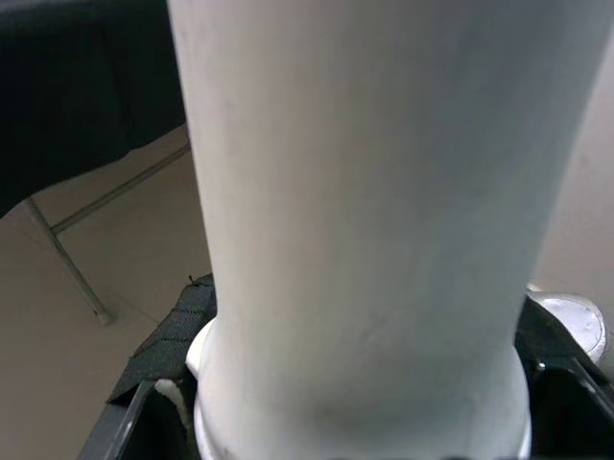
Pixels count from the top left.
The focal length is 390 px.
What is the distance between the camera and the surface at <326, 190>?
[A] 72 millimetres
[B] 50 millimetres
[B]
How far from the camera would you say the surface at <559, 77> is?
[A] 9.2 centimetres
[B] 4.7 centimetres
[B]
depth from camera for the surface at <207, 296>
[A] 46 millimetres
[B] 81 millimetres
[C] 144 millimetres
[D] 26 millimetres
[B]
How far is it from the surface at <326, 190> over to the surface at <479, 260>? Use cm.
2.4 centimetres
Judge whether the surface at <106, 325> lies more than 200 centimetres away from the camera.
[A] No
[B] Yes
[A]
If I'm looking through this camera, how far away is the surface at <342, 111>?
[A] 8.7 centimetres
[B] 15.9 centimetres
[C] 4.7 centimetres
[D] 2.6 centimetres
[C]
